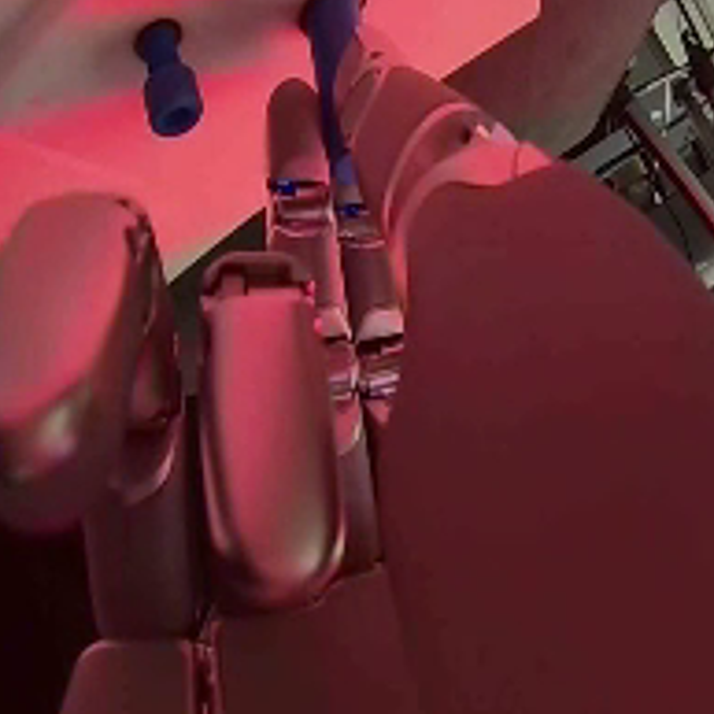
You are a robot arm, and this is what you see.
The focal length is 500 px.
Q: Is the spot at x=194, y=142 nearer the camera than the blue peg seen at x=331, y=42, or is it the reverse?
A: The blue peg seen at x=331, y=42
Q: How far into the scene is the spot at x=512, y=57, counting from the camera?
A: Approximately 24.6 cm
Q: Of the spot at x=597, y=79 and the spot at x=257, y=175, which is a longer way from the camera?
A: The spot at x=597, y=79
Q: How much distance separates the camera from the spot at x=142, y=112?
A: Approximately 12.9 cm
